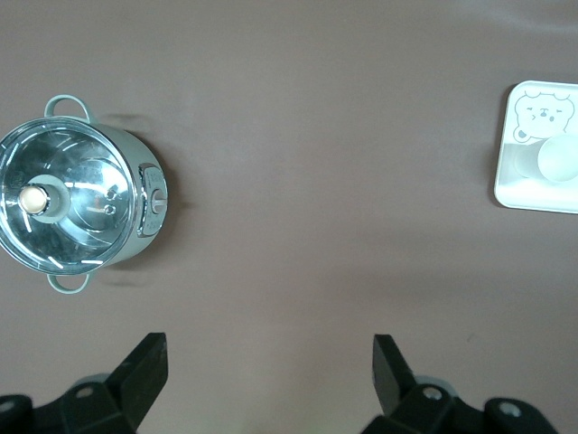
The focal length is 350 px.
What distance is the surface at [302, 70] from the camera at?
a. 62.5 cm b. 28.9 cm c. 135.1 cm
a
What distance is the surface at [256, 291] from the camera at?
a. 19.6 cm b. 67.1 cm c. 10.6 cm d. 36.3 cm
b
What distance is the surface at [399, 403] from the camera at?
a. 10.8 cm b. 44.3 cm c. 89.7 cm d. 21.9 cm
a
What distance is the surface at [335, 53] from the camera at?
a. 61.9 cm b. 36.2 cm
a
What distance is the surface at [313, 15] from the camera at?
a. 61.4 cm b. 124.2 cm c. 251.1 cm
a
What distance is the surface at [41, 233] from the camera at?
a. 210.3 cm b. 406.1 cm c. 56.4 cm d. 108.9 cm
c
